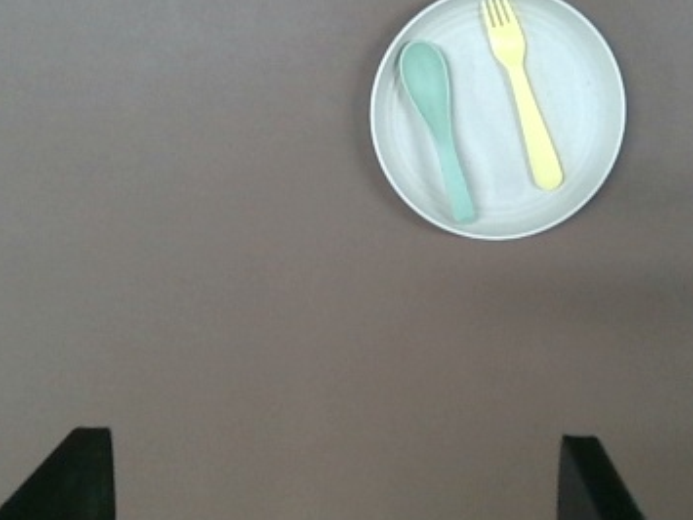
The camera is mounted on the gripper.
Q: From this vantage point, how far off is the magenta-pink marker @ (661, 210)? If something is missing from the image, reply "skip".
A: skip
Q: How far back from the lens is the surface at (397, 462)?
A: 0.676 m.
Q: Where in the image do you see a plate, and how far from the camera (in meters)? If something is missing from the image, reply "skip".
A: (489, 149), 0.608 m
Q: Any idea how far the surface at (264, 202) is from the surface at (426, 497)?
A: 0.295 m.
